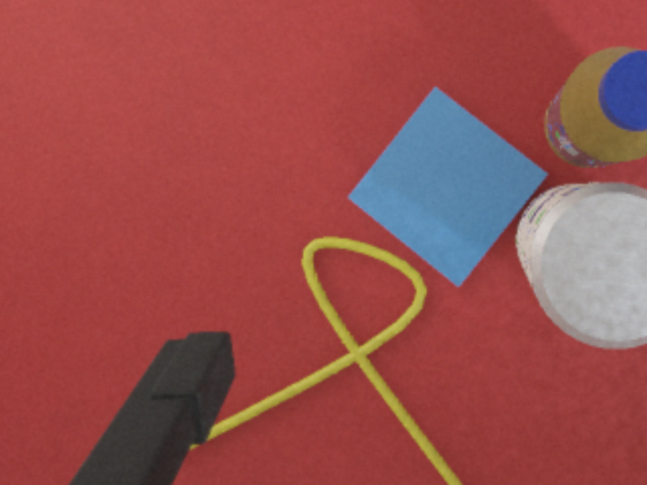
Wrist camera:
Which has the lower depth value, the can at (x=607, y=261) or the surface at (x=518, y=172)?
Looking at the can at (x=607, y=261) and the surface at (x=518, y=172), the camera sits closer to the can at (x=607, y=261).
Give the range difference of the tile at (x=447, y=186) relative to the bottle at (x=625, y=102). [mm]
Depth-wise, the tile at (x=447, y=186) exceeds the bottle at (x=625, y=102) by 147 mm.
If I drew a straight line from the surface at (x=316, y=471) to the can at (x=607, y=261), how long would it be, in mm?
Straight-line distance, the surface at (x=316, y=471) to the can at (x=607, y=261): 236 mm.
Taking 200 mm as the threshold, is the surface at (x=577, y=380) beyond it from the camera? Yes or no?
yes
what depth is the surface at (x=65, y=376) at
[mm]
The distance from the camera to the surface at (x=65, y=376) is 439 mm.
Does the surface at (x=316, y=471) sit beyond the 700 mm mark from the camera? Yes or no?
no
